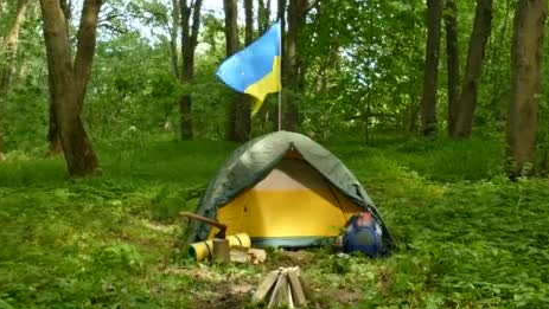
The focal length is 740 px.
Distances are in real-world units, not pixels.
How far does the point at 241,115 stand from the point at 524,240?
44.5ft

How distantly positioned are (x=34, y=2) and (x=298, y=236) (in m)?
29.3

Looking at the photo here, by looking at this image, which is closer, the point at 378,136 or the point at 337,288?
the point at 337,288

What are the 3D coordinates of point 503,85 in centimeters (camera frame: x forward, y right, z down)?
(2329, 719, -216)

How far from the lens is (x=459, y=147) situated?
16.1 metres

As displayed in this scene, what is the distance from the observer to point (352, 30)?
68.3 feet

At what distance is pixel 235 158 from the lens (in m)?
9.67

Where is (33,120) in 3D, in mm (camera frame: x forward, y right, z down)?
(19037, -6238, -891)

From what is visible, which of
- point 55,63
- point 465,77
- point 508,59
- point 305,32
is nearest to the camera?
point 55,63

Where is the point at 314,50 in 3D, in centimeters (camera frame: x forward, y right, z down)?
(2109, 115, -298)

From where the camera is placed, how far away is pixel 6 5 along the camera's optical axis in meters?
32.5

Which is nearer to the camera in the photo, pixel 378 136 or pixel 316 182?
pixel 316 182

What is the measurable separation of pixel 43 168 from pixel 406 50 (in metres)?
12.0

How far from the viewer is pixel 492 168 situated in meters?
12.5

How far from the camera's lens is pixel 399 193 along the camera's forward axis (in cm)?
1203

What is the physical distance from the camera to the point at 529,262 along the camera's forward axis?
23.5ft

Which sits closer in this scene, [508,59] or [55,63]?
[55,63]

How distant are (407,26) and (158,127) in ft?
27.8

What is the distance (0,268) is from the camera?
6848 mm

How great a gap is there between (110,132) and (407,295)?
48.2 feet

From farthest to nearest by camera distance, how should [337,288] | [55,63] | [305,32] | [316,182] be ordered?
1. [305,32]
2. [55,63]
3. [316,182]
4. [337,288]

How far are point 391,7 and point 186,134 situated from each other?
764cm

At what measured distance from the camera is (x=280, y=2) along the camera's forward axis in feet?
66.0
